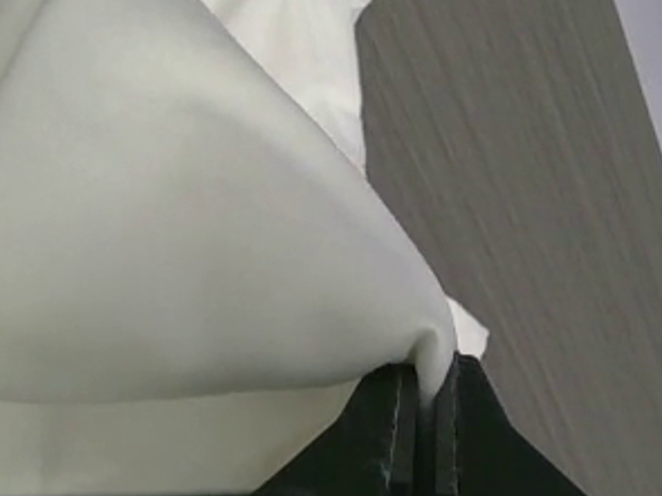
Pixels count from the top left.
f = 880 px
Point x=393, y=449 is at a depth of 3.8 inches.
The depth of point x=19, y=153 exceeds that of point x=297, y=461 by 3.3 inches.
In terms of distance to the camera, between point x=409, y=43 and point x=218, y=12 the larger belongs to point x=409, y=43.
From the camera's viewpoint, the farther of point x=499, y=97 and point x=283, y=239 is point x=499, y=97.
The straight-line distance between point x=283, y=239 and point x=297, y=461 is 2.8 inches.
